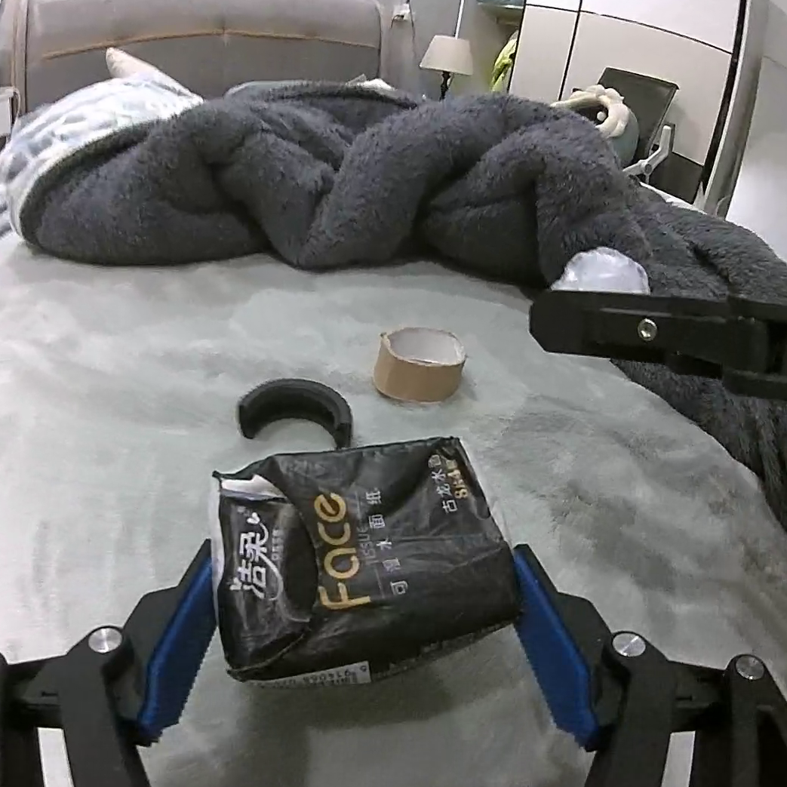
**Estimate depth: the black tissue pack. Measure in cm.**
10.1

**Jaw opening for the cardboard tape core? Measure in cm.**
4.5

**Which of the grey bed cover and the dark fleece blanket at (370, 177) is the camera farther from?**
dark fleece blanket

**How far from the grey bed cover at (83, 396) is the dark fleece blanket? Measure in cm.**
25.3

